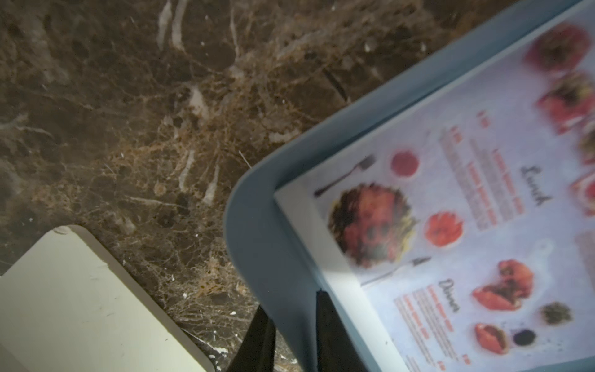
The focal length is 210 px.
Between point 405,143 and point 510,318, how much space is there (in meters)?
0.096

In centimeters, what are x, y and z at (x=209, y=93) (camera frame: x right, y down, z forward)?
(-4.2, -4.3, 10.3)

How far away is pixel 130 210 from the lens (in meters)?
0.129

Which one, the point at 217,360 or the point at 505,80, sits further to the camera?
the point at 217,360

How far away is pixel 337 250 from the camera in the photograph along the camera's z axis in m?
0.106

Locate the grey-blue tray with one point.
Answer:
(257, 241)

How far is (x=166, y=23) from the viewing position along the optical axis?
0.324 ft

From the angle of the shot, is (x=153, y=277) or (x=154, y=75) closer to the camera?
(x=154, y=75)

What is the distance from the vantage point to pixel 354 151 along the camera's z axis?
92mm

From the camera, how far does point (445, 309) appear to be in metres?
0.104

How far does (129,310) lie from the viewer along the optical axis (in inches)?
5.45

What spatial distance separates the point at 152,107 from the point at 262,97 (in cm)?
6.1

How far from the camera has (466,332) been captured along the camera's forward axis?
0.105 metres

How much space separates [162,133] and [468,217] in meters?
0.155

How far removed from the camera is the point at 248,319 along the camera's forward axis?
0.439 ft

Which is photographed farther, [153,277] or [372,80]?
[153,277]

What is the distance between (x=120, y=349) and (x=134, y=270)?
2.27 inches

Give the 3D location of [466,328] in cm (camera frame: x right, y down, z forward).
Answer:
(8.7, 6.8, 10.5)
